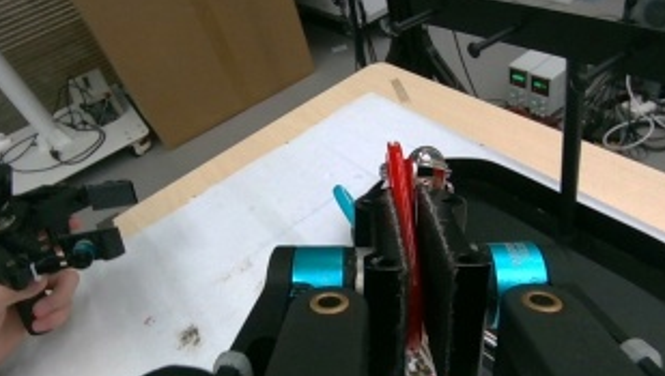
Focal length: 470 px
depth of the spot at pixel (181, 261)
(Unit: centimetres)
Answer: 47.4
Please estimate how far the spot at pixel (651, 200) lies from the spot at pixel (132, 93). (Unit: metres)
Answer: 1.743
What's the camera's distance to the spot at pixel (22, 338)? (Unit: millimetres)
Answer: 410
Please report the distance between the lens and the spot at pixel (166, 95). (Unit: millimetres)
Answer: 1820
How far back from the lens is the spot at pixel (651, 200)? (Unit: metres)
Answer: 0.397
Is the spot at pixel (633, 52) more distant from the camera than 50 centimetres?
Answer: No
